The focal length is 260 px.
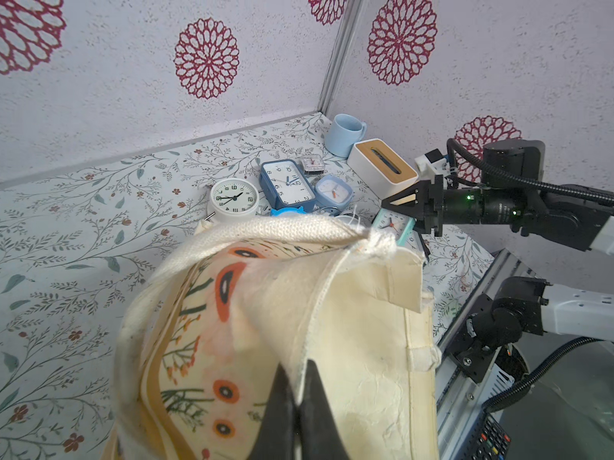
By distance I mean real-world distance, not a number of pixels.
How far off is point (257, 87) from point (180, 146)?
276mm

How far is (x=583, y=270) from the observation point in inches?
24.92

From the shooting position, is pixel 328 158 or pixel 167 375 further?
pixel 328 158

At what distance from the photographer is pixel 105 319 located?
1.249 feet

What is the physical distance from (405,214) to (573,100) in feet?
1.427

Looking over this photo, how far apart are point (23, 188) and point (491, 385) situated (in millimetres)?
926

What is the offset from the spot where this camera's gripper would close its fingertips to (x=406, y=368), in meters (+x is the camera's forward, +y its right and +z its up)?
(0.113, 0.082, -0.054)

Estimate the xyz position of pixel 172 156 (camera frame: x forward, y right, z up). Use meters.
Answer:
(0.605, -0.322, 0.164)

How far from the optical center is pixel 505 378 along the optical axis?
1.614 feet

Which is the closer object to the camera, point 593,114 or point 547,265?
point 593,114

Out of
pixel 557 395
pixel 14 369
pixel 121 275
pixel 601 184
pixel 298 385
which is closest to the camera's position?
pixel 298 385

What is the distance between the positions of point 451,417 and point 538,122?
1.982 feet

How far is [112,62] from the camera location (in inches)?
18.71

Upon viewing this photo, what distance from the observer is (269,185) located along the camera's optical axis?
59.2 cm

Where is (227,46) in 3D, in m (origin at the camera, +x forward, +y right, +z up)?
(0.603, -0.189, 0.408)

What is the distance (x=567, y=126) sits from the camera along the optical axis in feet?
1.818

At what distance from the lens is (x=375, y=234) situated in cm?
13.2

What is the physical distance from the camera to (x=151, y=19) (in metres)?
0.473

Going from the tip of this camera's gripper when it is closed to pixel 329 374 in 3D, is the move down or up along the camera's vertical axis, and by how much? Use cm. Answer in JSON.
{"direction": "down", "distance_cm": 4.5}

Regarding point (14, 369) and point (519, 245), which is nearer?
point (14, 369)

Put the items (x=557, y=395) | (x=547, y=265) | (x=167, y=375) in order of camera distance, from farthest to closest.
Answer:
1. (x=547, y=265)
2. (x=557, y=395)
3. (x=167, y=375)

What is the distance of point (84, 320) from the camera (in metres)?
0.373

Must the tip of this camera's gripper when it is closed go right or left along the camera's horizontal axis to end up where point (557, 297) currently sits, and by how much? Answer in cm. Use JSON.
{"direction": "right", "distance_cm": 38.7}

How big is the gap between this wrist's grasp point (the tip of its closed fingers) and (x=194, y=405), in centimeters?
4.6

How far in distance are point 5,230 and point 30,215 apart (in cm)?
3.8

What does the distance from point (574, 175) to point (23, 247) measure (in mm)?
1073

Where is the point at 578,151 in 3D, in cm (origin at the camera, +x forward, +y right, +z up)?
(55.8, 57.6, 15.5)
